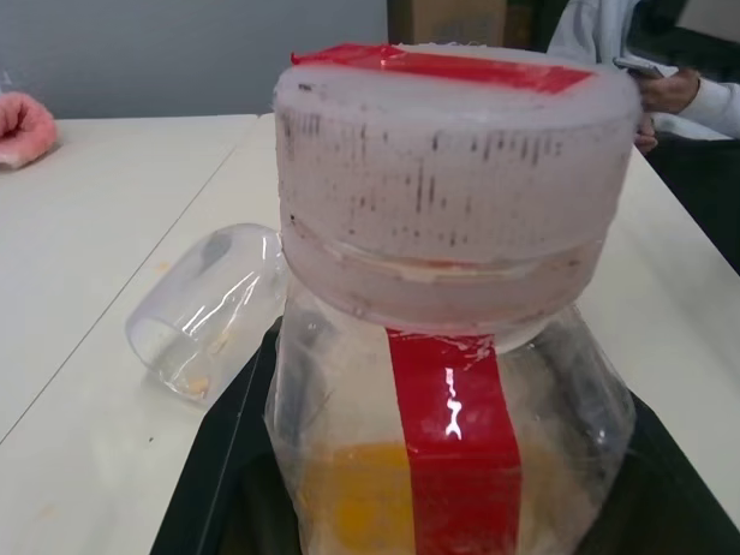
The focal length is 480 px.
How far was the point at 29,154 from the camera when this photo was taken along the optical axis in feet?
1.684

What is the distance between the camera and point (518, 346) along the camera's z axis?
6.3 cm

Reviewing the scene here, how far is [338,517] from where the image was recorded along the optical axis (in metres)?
0.061

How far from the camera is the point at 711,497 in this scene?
5.9cm

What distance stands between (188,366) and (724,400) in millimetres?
257

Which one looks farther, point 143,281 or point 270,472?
point 143,281

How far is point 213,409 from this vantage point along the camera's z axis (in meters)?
0.068

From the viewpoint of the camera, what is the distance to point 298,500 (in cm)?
6.2

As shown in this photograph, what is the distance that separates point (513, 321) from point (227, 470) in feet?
0.134

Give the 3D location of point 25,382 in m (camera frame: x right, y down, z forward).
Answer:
(-0.191, 0.059, 0.257)

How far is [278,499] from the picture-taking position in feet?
0.205

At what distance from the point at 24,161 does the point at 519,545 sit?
24.54 inches

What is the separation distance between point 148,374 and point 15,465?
69 mm

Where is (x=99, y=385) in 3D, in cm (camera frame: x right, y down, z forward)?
(-14.6, 5.8, 25.2)

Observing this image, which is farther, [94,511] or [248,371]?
[94,511]

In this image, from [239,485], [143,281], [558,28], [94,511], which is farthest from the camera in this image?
[558,28]

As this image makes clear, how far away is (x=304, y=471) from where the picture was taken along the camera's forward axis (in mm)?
60

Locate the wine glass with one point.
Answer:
(209, 310)
